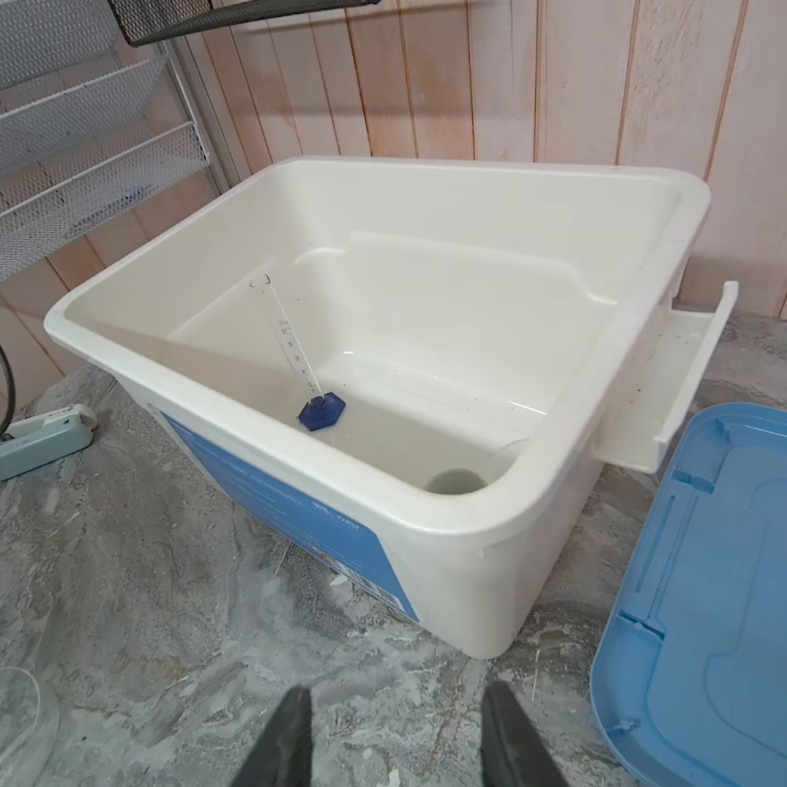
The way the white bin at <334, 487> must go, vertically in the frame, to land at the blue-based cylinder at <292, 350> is up.
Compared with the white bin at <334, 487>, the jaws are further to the right in the image.
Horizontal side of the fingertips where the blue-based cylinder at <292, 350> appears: left
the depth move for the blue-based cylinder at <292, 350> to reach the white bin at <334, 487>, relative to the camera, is closer
